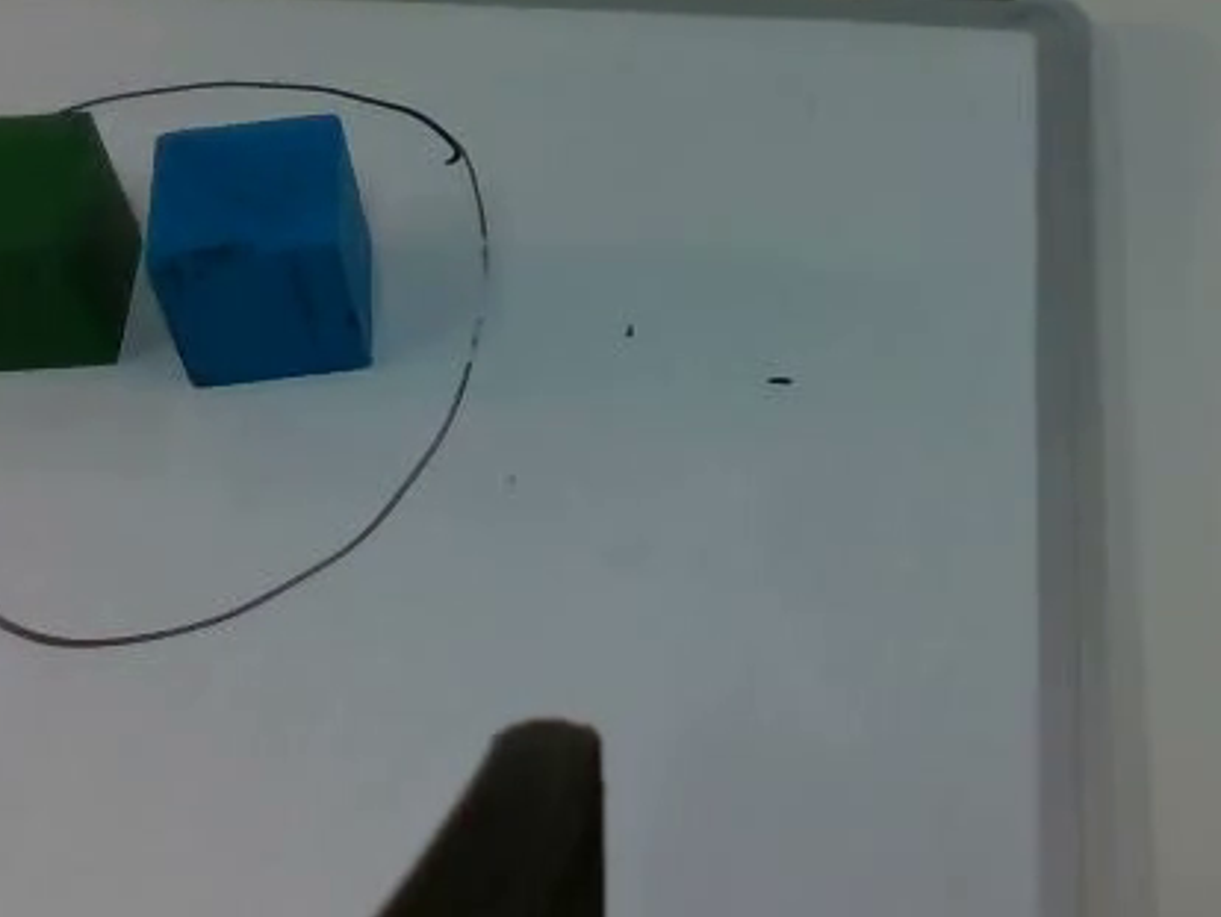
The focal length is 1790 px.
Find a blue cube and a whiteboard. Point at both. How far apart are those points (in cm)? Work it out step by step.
Blue cube: at (255, 219), depth ≈ 45.2 cm
Whiteboard: at (726, 523), depth ≈ 44.9 cm
Offset in the image plane ≈ 14.1 cm
Depth offset = 45.2 − 44.9 = 0.3 cm
Distance = √(offset in the image plane² + depth offset²) = √(14.1² + 0.3²) = 14.1 cm
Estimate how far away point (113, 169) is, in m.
0.547
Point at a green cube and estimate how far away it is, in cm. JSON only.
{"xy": [7, 252], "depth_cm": 45.5}
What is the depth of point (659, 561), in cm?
44.2
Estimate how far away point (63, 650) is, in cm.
43.5
